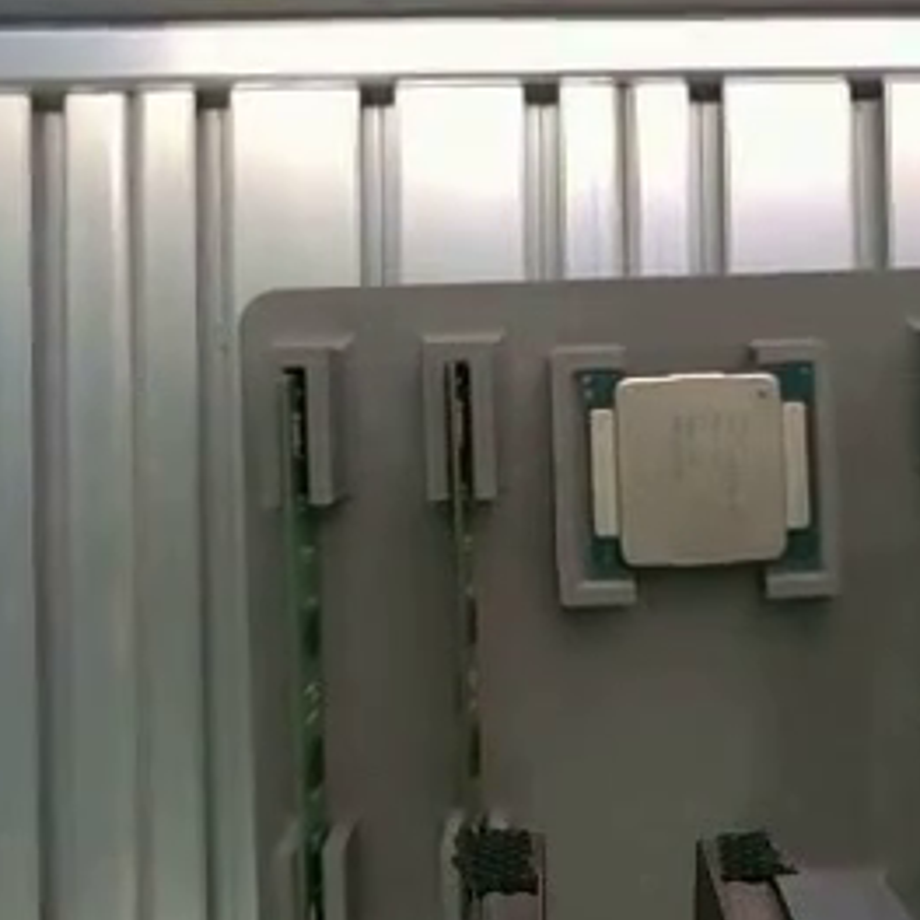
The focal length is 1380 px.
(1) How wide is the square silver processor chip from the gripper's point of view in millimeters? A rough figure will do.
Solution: Around 38 mm
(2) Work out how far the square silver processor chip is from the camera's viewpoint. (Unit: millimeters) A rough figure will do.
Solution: Around 313 mm
